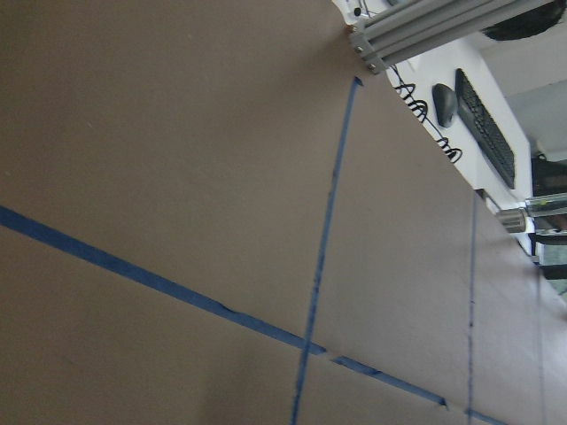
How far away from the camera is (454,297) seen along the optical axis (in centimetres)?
69.8

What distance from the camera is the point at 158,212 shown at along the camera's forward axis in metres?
0.315

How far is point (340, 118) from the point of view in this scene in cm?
53.3

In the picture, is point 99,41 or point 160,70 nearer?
point 99,41

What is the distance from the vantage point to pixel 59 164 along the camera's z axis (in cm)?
26.4

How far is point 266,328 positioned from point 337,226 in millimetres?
167

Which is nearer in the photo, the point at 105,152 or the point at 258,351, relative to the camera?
the point at 105,152

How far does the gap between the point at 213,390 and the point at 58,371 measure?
0.127 metres

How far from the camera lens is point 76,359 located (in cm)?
25.9

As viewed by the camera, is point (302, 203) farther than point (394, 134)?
No

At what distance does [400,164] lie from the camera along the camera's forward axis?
2.077 ft

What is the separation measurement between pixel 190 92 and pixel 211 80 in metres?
0.030

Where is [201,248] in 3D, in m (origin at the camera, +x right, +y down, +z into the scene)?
(-0.068, 0.028, 0.342)

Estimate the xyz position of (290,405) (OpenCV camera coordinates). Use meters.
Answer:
(0.006, 0.184, 0.398)

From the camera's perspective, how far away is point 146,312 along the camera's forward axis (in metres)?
0.298

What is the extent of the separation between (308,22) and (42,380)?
0.456 meters

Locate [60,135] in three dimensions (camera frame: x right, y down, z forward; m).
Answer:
(-0.145, -0.051, 0.267)

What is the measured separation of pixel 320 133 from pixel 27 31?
31.3 cm

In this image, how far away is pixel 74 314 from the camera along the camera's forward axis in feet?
0.858

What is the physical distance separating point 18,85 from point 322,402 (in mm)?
387

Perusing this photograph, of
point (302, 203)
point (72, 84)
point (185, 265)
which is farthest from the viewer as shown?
point (302, 203)

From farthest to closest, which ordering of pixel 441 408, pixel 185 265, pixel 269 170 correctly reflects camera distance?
1. pixel 441 408
2. pixel 269 170
3. pixel 185 265

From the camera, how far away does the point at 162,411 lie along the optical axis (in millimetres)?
299
